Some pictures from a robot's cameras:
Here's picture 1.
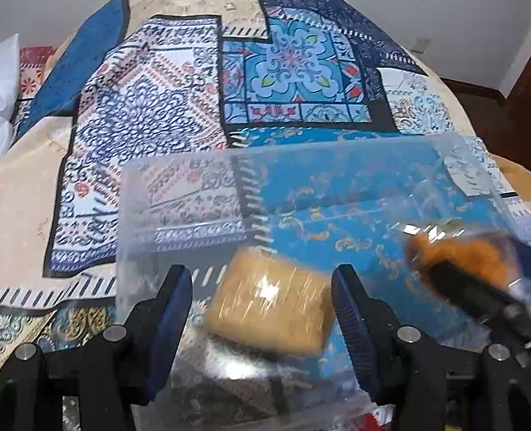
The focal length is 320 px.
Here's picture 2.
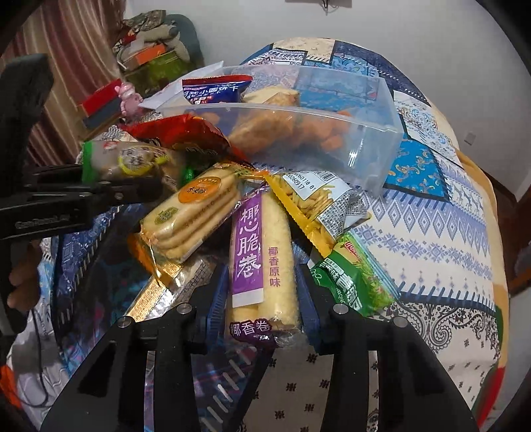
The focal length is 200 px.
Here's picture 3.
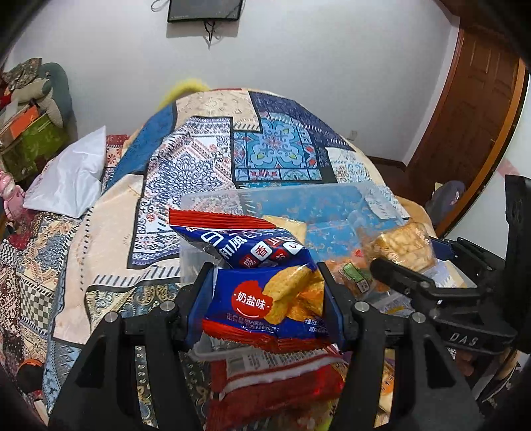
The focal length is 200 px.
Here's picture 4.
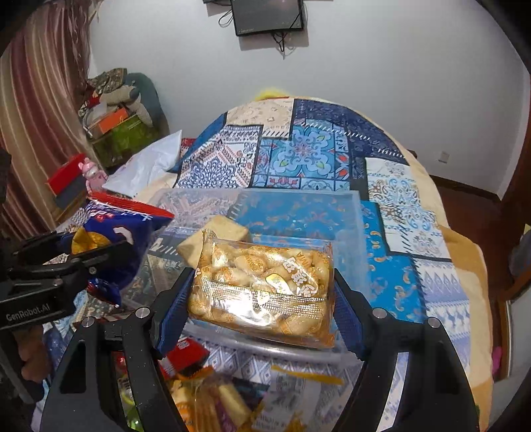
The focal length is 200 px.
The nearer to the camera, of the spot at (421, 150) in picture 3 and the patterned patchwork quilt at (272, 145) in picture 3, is the patterned patchwork quilt at (272, 145) in picture 3.
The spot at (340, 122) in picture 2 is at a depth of 13.5 cm.
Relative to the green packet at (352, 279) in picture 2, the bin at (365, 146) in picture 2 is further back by 3.3 cm.
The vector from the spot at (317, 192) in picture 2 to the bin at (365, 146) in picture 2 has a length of 6.2 cm.
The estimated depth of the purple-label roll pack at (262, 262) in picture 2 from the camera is 10.9 cm.
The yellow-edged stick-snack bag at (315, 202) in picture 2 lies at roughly 13.4 cm from the camera.
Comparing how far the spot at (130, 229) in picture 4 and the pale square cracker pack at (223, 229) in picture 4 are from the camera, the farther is the pale square cracker pack at (223, 229) in picture 4.
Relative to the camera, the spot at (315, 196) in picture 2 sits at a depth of 13.5 cm.
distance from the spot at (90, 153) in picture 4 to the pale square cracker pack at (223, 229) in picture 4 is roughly 174.1 cm
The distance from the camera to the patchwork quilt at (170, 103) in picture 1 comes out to 33.7 cm.
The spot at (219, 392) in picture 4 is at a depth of 12.1 cm.
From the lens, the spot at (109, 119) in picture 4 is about 102.9 cm away.
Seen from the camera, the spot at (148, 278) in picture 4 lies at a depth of 24.4 cm.
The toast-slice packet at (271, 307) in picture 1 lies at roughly 13.2 cm from the camera.
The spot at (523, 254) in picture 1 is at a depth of 13.4 cm.
